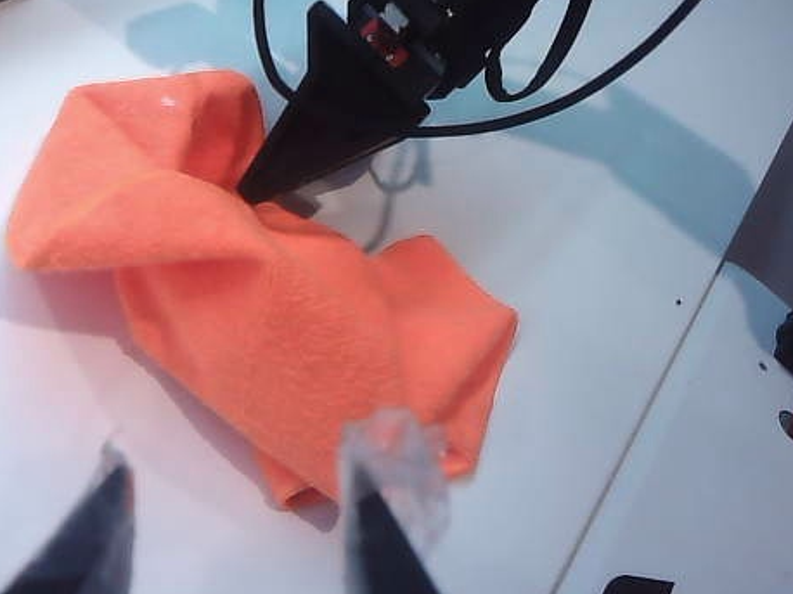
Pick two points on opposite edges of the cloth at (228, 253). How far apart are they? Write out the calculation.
Actual span ≈ 21.9 cm
Endpoints: (64, 103), (467, 472)
Span in pixels = √((467 - 64)² + (472 - 103)²) = 546 px
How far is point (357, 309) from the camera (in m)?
0.268
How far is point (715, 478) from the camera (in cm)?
40.2
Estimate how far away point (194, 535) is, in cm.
27.1
